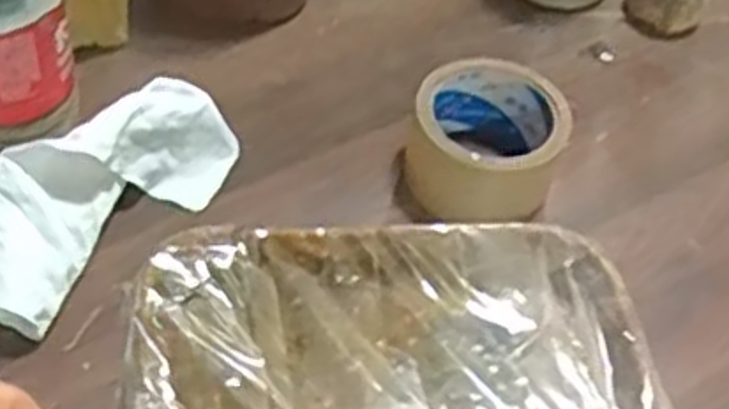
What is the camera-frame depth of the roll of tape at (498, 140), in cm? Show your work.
Edge pixels: (405, 140), (569, 140)
Actual span across the view ≈ 10.4 cm
Span in pixels = 569 − 405 = 164 px
Focal length ≈ 1090 px
Depth = focal length × actual span ÷ span in pixels = 1090 × 10.4 ÷ 164 = 69.1 cm
